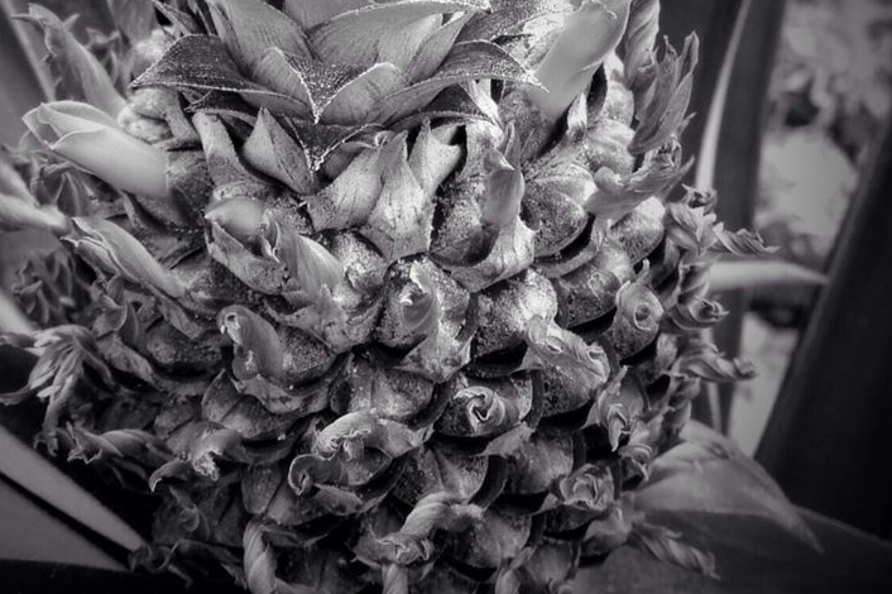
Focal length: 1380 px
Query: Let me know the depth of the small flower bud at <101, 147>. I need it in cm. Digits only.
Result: 16.4
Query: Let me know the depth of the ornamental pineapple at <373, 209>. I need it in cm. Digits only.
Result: 16.0
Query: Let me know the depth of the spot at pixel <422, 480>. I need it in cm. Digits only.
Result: 16.7
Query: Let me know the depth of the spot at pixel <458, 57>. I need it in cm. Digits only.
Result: 16.1
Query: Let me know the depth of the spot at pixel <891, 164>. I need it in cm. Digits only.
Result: 22.2
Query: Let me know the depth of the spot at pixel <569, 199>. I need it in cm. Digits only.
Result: 16.7
